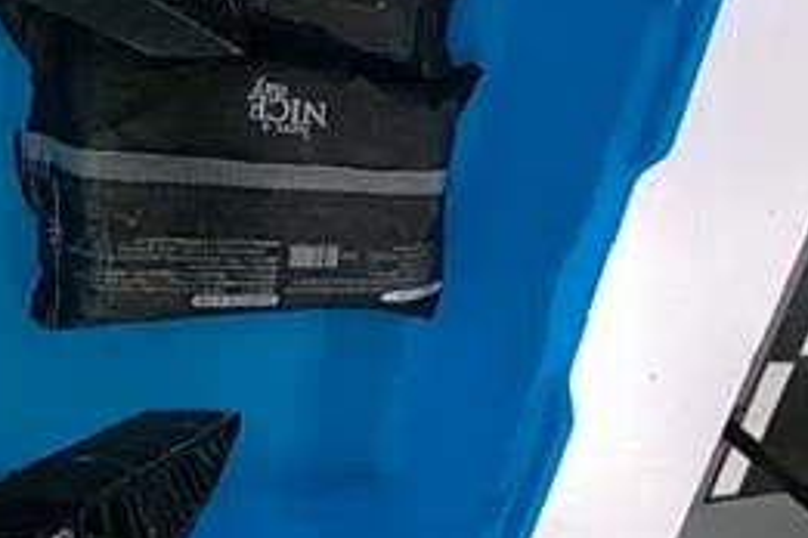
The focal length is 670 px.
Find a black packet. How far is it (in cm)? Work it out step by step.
Location: (236, 177)
Edge pixels: (19, 166), (439, 220)
Span in the image = √((439 − 19)² + (220 − 166)²) = 423 px
Physical span ≈ 12.4 cm
Distance from the camera = focal length × physical span / span in the image = 670 × 12.4 / 423 = 19.6 cm
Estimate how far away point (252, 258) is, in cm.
20.4
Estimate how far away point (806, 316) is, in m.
1.66
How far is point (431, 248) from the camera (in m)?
0.23
